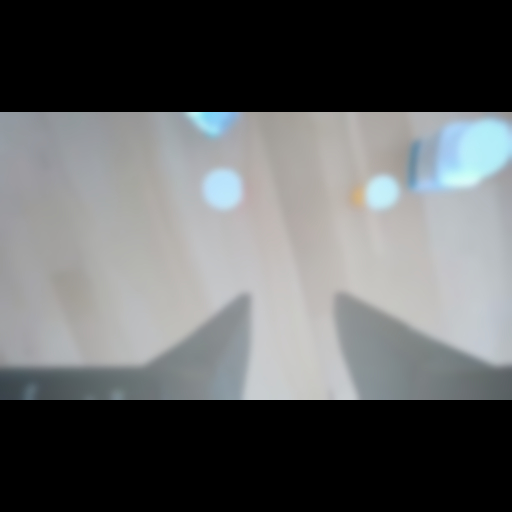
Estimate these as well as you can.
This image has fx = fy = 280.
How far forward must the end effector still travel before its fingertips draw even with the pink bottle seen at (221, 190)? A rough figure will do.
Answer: 10cm ahead.
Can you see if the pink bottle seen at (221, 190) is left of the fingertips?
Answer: yep
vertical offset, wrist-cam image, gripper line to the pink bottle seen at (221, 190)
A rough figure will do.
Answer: Approximately 3cm up.
